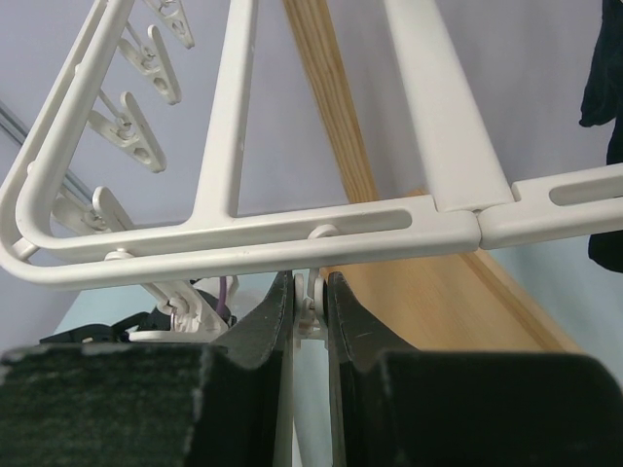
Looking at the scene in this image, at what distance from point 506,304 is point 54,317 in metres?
0.941

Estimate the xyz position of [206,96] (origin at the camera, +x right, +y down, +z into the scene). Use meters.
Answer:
(-0.192, -0.246, 0.669)

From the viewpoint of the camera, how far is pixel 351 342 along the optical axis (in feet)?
0.262

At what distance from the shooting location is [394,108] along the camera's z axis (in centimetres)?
62.9

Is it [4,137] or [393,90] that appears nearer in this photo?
[393,90]

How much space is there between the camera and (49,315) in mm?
862

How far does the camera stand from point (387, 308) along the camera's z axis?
1.977 feet

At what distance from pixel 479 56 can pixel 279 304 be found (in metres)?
0.580

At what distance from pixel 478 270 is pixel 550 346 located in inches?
5.71

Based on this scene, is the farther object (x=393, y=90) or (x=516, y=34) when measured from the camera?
(x=393, y=90)

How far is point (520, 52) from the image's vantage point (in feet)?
1.753

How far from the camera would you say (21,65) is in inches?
27.34

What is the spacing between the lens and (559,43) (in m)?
0.518

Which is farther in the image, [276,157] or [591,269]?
[276,157]

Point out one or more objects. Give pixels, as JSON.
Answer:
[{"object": "small white clip", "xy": [311, 306]}]

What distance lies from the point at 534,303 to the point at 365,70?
1.359 feet

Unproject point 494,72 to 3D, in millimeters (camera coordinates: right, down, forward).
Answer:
(266, -244, 562)

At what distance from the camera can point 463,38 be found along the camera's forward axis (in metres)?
0.533
